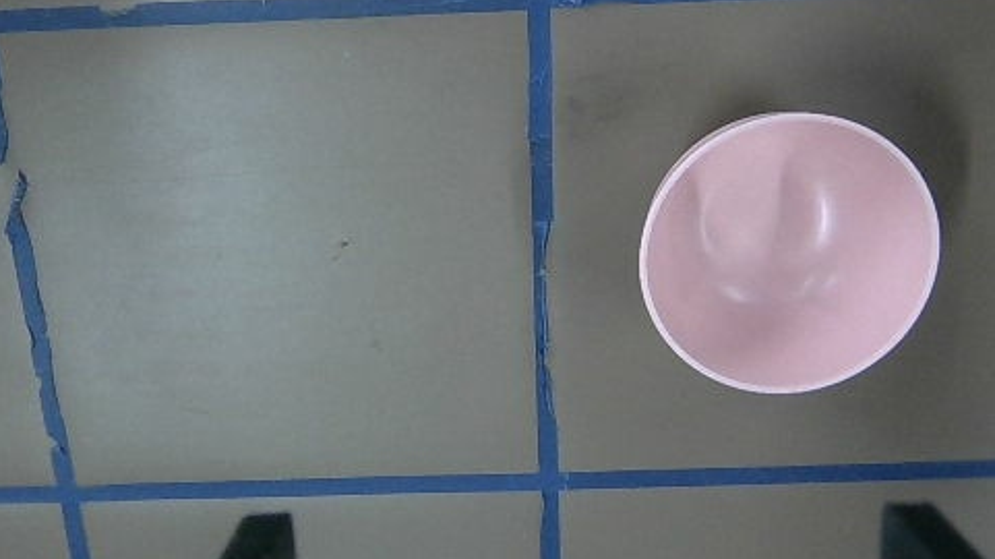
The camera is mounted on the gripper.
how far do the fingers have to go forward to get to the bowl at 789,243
11.0 inches

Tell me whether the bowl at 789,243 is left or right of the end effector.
Right

